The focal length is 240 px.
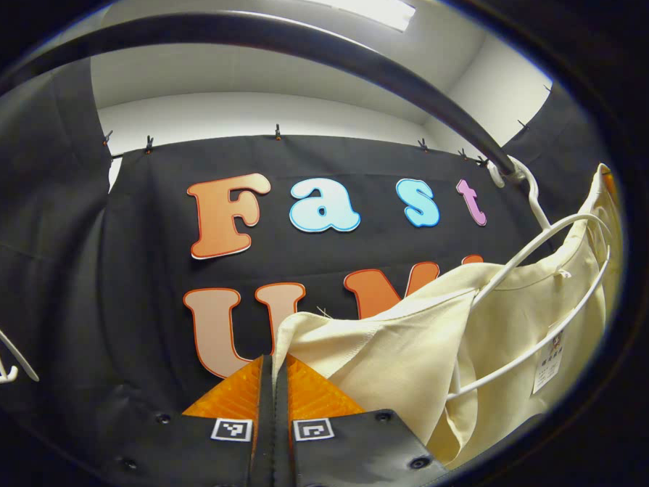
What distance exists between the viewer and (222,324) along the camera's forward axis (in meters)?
0.501

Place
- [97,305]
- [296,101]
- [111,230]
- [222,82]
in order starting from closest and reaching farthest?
[97,305] < [111,230] < [222,82] < [296,101]

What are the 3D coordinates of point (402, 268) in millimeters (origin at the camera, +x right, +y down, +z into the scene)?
(240, 82, 679)

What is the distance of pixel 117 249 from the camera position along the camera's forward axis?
0.506 meters

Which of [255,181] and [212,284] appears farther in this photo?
[255,181]

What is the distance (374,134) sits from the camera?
1.857 meters

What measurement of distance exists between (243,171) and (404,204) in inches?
23.10

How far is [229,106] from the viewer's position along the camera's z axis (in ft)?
4.609

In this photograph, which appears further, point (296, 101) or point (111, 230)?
point (296, 101)

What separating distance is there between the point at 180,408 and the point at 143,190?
2.758ft

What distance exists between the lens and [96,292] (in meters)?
0.421

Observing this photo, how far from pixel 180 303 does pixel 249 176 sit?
514 mm

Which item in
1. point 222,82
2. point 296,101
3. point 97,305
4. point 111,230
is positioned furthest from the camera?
point 296,101

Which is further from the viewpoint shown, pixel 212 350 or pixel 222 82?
pixel 222 82

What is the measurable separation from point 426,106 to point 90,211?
0.922 meters

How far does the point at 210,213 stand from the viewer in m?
0.638

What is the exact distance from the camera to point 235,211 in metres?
0.658

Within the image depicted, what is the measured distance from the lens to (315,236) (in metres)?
0.674

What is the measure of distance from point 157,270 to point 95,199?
0.421m

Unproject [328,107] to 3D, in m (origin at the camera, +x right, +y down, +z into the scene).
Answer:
(0.119, -1.466, 1.868)

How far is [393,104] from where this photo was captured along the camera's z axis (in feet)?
6.851

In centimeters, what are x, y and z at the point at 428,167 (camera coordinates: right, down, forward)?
(50.1, -39.0, 94.9)

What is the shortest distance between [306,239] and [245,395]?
0.589 metres
